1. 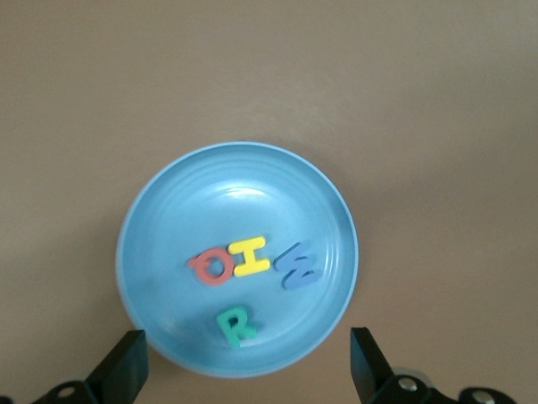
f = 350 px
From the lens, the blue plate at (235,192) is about 30 cm away.
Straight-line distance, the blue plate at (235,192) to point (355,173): 11 cm.
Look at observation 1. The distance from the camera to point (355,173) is 32 cm.
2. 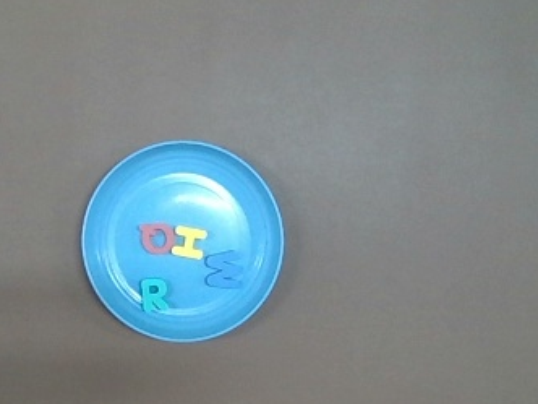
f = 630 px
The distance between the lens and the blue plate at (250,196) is 63 cm.
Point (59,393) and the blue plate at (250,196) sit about 28 cm from each other.
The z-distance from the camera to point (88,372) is 62 cm.
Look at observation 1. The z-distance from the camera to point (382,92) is 32 cm.
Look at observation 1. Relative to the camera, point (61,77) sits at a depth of 28 cm.
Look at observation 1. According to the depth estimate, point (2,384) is 29 cm from the camera.
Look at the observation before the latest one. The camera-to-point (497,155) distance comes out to 34 cm.
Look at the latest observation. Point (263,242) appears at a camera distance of 63 cm.
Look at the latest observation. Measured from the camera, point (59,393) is 62 cm away.
